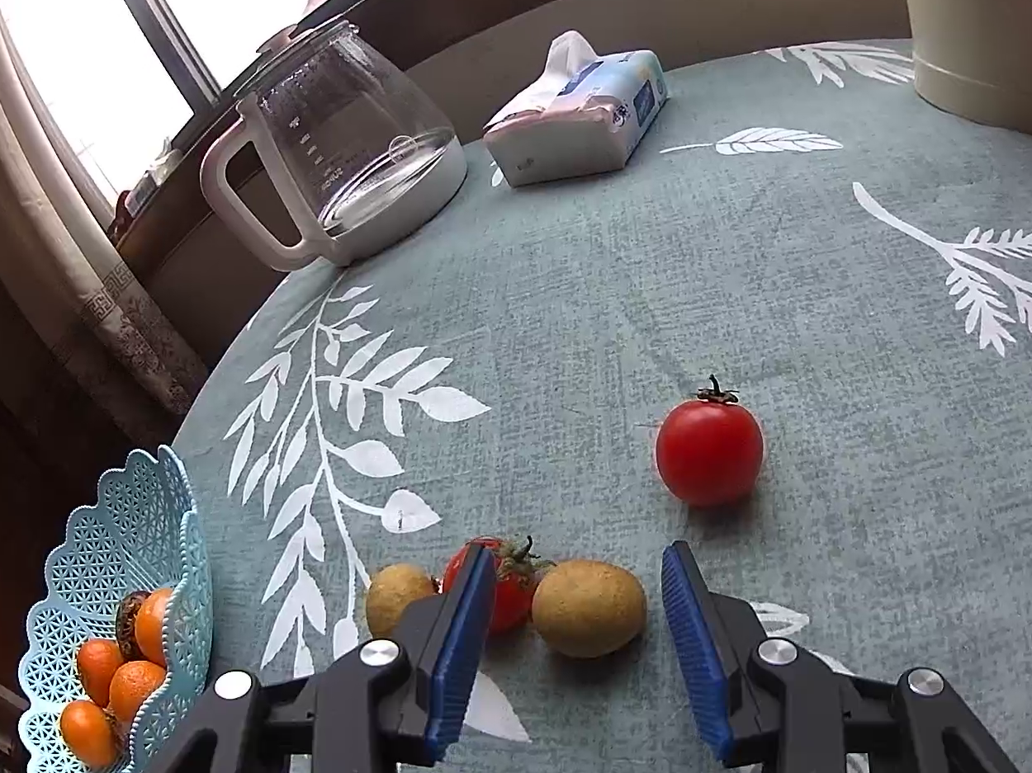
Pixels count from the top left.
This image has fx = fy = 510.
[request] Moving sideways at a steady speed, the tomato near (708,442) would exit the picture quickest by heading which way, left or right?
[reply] right
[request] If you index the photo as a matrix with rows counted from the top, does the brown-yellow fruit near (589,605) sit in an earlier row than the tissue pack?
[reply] no
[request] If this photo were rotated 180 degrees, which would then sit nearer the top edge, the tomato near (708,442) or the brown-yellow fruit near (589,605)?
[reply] the brown-yellow fruit
